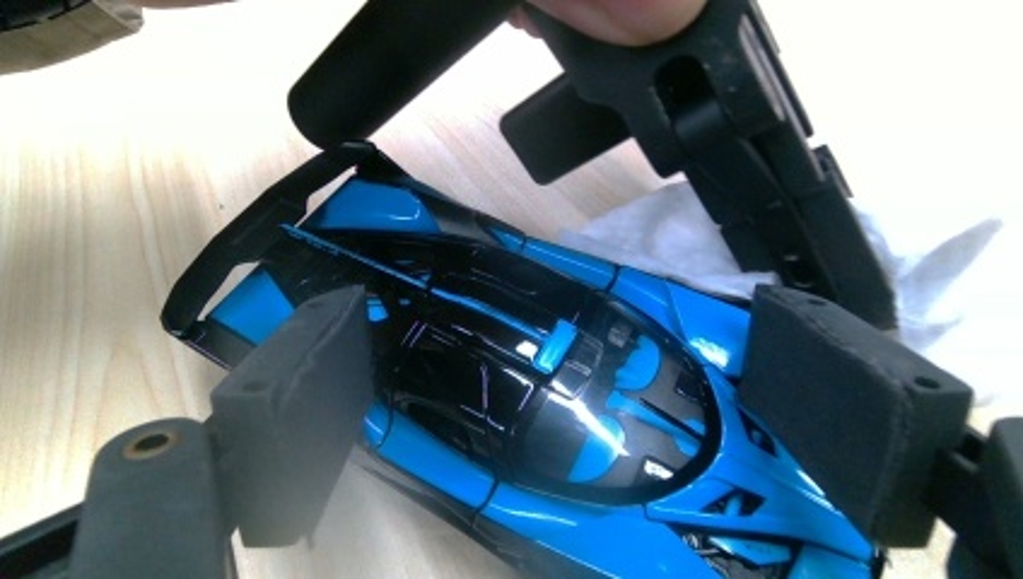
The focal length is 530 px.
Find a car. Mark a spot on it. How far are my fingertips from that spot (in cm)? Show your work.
Where the fingertips would meet: pixel (552, 319), depth ≈ 11.2 cm
Car: pixel (558, 425), depth ≈ 9.5 cm
Forward = object depth - fingertip depth = 9.5 - 11.2 = -1.7 cm
Right of the fingertips ≈ 0.0 cm
Down from the fingertips ≈ 1.8 cm
Straight-line distance = √(forward² + right² + down²) = √((-1.7)² + 0.0² + 1.8²) = 2.5 cm
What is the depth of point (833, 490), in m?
0.07
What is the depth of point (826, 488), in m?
0.07
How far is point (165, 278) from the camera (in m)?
0.17
